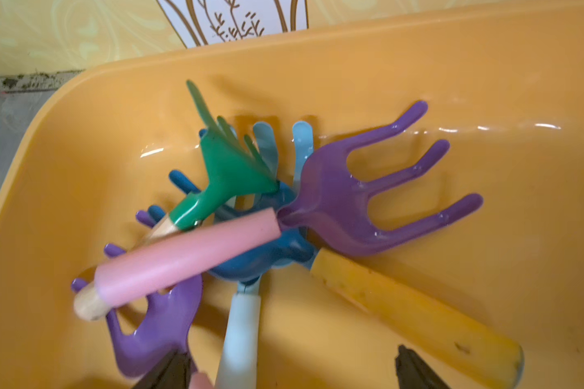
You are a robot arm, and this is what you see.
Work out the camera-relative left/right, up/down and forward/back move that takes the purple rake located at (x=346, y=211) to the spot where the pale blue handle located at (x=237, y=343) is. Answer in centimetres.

left 6 centimeters, down 7 centimeters, back 1 centimeter

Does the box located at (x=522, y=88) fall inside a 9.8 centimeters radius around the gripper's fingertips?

no

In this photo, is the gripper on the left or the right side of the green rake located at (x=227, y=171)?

right

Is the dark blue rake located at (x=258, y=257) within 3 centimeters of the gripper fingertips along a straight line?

no

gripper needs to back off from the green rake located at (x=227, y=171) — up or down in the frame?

down

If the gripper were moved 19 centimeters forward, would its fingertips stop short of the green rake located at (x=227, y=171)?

no

